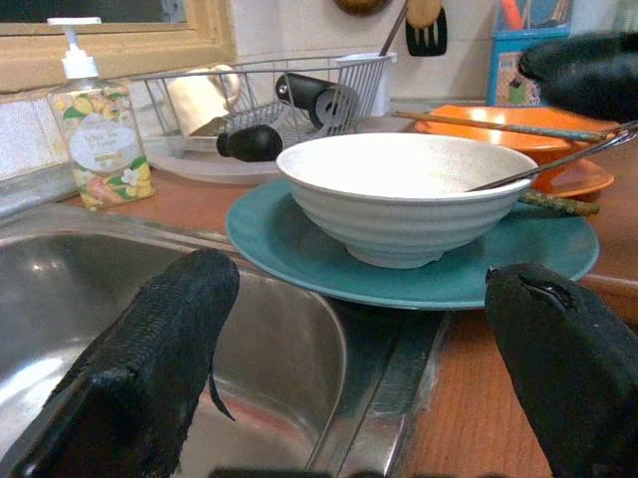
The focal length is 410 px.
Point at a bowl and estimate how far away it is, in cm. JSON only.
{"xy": [342, 191], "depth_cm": 20.0}
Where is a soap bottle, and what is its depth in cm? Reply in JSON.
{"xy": [92, 109], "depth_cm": 38.6}
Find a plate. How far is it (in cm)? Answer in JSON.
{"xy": [269, 228], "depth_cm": 27.8}
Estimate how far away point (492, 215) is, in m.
0.211
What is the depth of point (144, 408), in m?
0.061
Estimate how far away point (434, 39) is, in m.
0.721
